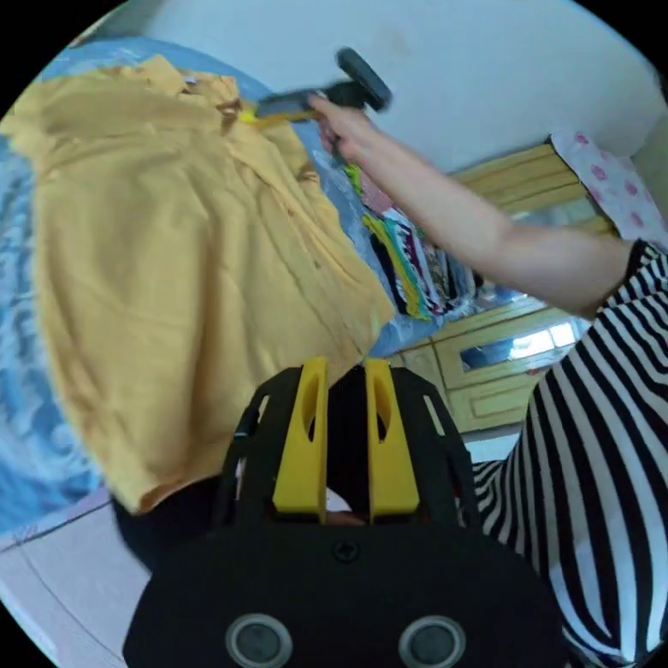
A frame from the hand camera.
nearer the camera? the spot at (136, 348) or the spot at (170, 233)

The spot at (136, 348).

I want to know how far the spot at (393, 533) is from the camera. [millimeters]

Roughly 43 millimeters.

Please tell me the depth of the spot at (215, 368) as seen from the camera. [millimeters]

Roughly 147 millimeters.

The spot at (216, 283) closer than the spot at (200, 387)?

No.

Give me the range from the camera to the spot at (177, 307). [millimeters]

Roughly 135 millimeters.

